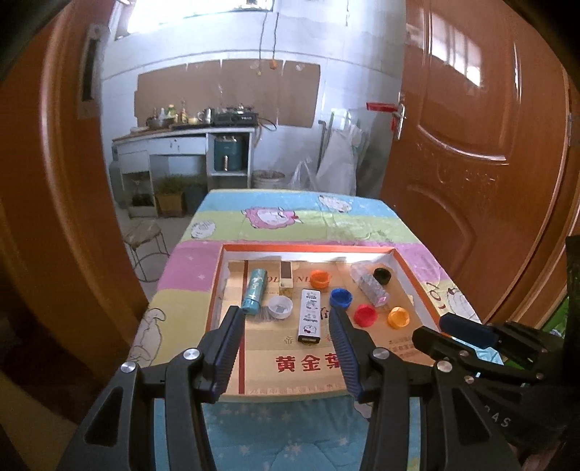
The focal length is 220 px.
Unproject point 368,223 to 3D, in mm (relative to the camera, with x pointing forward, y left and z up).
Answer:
(516, -196, 72)

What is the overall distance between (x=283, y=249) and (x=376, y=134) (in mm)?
1600

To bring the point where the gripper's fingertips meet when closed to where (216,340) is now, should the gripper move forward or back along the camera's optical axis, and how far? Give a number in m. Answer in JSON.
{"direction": "back", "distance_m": 0.044}

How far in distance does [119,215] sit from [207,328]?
2190mm

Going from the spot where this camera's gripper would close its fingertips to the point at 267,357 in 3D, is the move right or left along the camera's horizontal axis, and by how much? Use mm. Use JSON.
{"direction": "left", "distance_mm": 22}

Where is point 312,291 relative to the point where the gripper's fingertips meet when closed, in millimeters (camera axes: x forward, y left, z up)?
(161, -32, -15)

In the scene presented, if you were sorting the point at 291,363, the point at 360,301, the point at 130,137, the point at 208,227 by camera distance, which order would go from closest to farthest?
the point at 291,363 → the point at 360,301 → the point at 208,227 → the point at 130,137

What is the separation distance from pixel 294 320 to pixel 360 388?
0.656ft

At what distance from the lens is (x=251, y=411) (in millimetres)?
174

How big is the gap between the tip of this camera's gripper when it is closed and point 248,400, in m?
0.113

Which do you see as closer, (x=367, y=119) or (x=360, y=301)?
(x=360, y=301)

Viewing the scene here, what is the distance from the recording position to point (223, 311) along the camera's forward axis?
0.263 m

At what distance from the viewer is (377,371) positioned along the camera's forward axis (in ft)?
0.233

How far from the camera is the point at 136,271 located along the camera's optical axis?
45.74 inches

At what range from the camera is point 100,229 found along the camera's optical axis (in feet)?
0.527

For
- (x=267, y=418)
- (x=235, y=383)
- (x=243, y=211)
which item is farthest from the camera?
(x=243, y=211)

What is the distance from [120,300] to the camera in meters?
0.196

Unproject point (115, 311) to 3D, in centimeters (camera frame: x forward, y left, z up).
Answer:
(18.5, 19.1, -6.4)

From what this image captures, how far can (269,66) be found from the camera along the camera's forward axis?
1.446 meters

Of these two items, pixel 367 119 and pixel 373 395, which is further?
pixel 367 119

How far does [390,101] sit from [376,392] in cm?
245.9

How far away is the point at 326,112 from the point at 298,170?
0.970 m

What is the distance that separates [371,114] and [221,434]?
7.698 ft

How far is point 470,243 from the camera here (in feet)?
1.728

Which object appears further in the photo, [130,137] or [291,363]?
[130,137]

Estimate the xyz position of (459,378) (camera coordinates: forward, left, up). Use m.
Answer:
(0.055, -0.065, -0.047)

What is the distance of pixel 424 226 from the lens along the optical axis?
2.488 feet
